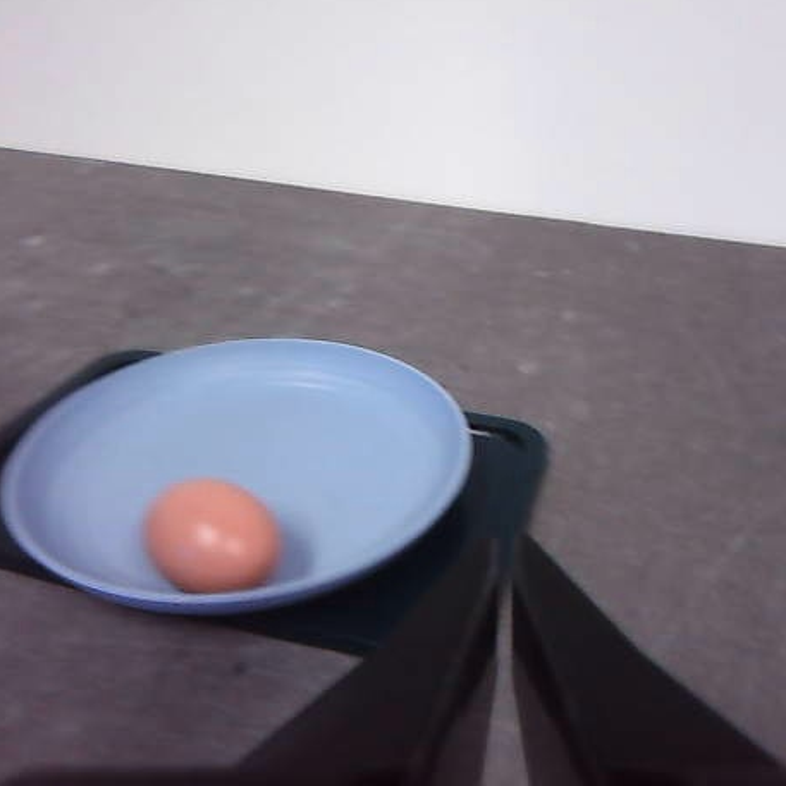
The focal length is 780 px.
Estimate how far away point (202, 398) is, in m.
0.418
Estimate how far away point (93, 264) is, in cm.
58.8
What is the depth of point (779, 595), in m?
0.344
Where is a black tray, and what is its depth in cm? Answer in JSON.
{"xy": [351, 621], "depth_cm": 30.9}
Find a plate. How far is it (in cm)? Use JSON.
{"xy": [339, 434], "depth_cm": 40.8}
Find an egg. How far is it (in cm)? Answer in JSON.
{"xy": [208, 532], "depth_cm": 29.4}
